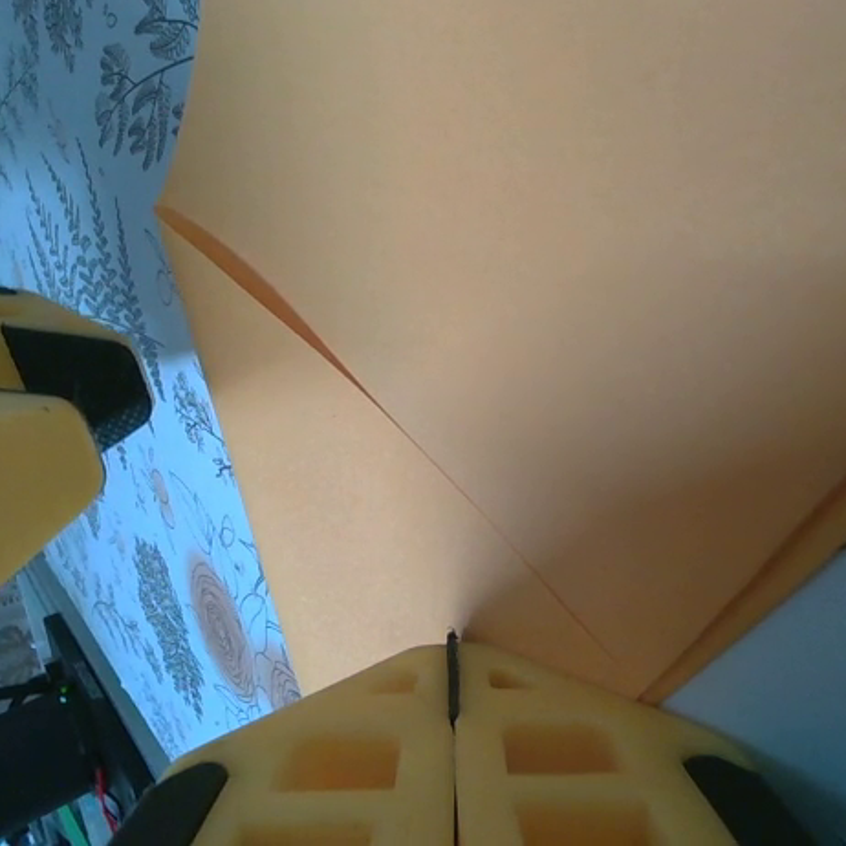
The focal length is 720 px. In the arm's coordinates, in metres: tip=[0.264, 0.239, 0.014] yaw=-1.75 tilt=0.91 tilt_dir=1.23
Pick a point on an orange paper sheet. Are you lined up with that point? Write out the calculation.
Orange paper sheet: pixel (636, 240)
Where the gripper would land if lowered straight down: (469, 670)
Error right in the image ≈ 0.022 m
Error up in the image ≈ 0.057 m
Image right, in the arm's axes = (cos(yaw), sin(yaw)) = (cos(-1.75), sin(-1.75)) = (-0.178, -0.984)
Image up, in the arm's axes = (-sin(yaw), cos(yaw)) = (0.984, -0.178)
Move = error right · image right + error up · image up = 0.022 · (-0.178, -0.984) + 0.057 · (0.984, -0.178) = (0.052, -0.032) m
New position = tip + move = (0.264, 0.239) + (0.052, -0.032) = (0.316, 0.207) m
Distance to move = √(0.052² + (-0.032)²) = 0.061 m
Lined up (within 0.02 m)? 0.061 ≥ 0.02, so no
